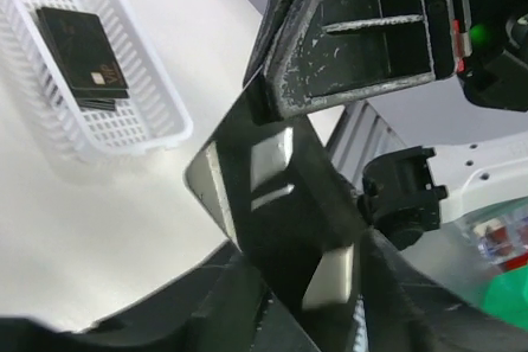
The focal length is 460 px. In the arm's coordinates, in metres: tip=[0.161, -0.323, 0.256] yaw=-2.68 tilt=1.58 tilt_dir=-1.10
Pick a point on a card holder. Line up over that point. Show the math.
Card holder: pixel (276, 193)
Spot straight below the gripper: (307, 240)
Error right in the image: about -0.025 m
Error up in the image: about -0.002 m
Image right, in the arm's axes = (cos(yaw), sin(yaw)) = (cos(-2.68), sin(-2.68)) = (-0.895, -0.445)
Image up, in the arm's axes = (-sin(yaw), cos(yaw)) = (0.445, -0.895)
Move = error right * image right + error up * image up = -0.025 * (-0.895, -0.445) + (-0.002) * (0.445, -0.895) = (0.021, 0.013) m
Target = tip + move = (0.161, -0.323) + (0.021, 0.013) = (0.182, -0.310) m
Distance to move = sqrt(0.021^2 + 0.013^2) = 0.025 m
Lined up before moving (within 0.02 m)? 0.025 >= 0.02, so no
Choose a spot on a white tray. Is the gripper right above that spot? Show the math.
White tray: pixel (150, 127)
Spot straight below the gripper: (307, 240)
Error right in the image: about 0.000 m
Error up in the image: about 0.239 m
Image right, in the arm's axes = (cos(yaw), sin(yaw)) = (cos(-2.68), sin(-2.68)) = (-0.895, -0.445)
Image up, in the arm's axes = (-sin(yaw), cos(yaw)) = (0.445, -0.895)
Move = error right * image right + error up * image up = 0.000 * (-0.895, -0.445) + 0.239 * (0.445, -0.895) = (0.106, -0.214) m
Target = tip + move = (0.161, -0.323) + (0.106, -0.214) = (0.267, -0.537) m
Distance to move = sqrt(0.106^2 + (-0.214)^2) = 0.239 m
Lined up (within 0.02 m)? 0.239 >= 0.02, so no
